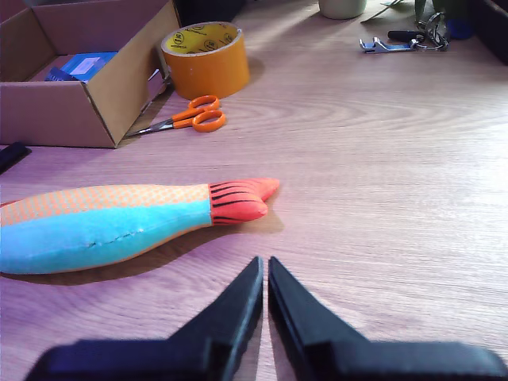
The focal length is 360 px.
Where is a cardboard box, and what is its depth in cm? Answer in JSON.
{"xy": [69, 114], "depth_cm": 32.1}
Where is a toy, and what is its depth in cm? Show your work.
Position in the image: (83, 228)
Edge pixels: (133, 185), (142, 252)
Span in pixels = sqrt((142 - 133)**2 + (252 - 185)**2) = 68 px
Physical span ~ 4.3 cm
Distance = focal length * physical span / span in pixels = 360 * 4.3 / 68 = 22.8 cm
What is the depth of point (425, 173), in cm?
27.2
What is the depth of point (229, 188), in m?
0.241
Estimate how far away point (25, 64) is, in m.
0.475
